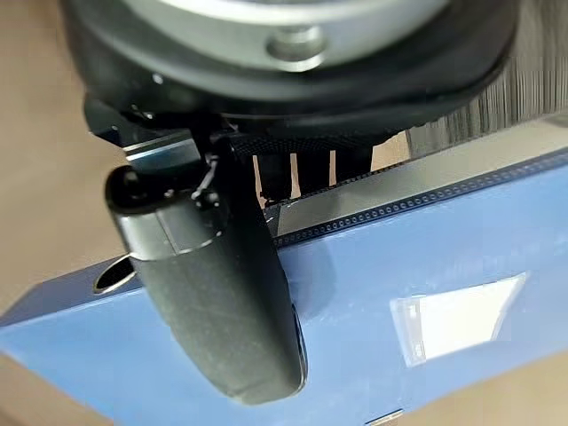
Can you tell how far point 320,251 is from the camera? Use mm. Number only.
103
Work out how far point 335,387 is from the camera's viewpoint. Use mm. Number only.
163
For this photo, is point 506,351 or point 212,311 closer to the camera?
point 212,311
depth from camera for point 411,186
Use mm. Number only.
104
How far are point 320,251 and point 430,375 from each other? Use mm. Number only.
135
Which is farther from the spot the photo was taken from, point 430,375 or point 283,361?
point 430,375
